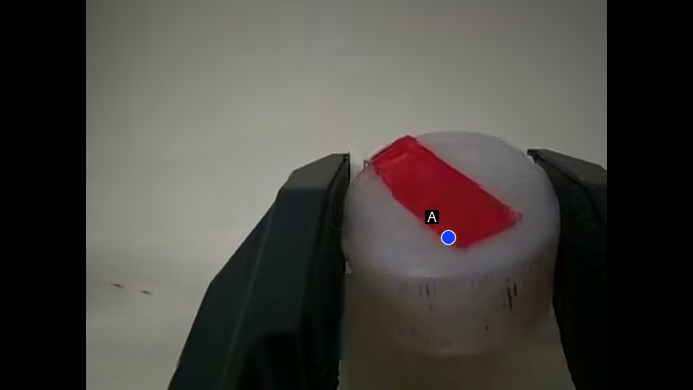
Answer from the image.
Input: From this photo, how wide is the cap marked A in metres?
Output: Approximately 0.031 meters
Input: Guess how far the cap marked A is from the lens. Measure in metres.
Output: Approximately 0.076 meters
